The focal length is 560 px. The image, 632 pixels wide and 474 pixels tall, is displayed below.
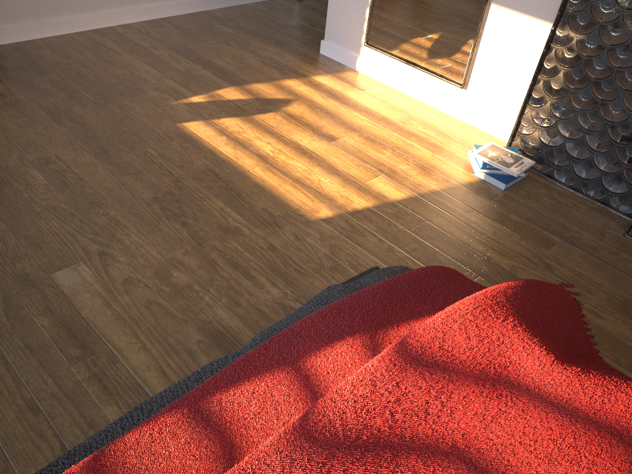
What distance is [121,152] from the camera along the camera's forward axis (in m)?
2.39

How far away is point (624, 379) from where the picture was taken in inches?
36.4

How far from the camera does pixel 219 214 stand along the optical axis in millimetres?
2109

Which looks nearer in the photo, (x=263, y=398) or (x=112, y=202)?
(x=263, y=398)

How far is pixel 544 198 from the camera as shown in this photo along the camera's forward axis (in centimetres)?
243

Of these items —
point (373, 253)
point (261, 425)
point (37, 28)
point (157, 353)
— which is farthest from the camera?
point (37, 28)

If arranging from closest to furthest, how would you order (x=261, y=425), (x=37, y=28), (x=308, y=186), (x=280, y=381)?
(x=261, y=425) < (x=280, y=381) < (x=308, y=186) < (x=37, y=28)

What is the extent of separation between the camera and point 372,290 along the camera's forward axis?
3.66ft

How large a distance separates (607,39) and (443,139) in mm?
801

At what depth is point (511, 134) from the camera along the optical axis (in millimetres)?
2615

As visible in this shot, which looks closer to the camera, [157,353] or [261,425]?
[261,425]

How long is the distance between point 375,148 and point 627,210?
110 centimetres

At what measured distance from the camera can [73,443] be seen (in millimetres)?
1324

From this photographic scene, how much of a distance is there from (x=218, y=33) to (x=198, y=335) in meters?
2.54

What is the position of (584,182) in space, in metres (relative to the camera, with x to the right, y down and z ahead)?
(1.16, -0.24, 2.46)

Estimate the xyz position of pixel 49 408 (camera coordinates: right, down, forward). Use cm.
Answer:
(-67, 43, 139)

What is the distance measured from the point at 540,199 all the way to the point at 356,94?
1173 millimetres

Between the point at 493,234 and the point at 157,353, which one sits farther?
the point at 493,234

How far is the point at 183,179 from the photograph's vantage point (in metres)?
2.27

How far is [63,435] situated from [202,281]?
0.63m

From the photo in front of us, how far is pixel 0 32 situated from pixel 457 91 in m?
2.48

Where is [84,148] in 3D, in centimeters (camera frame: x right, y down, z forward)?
(-98, -37, 239)

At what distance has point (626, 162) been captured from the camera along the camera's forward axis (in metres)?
2.31
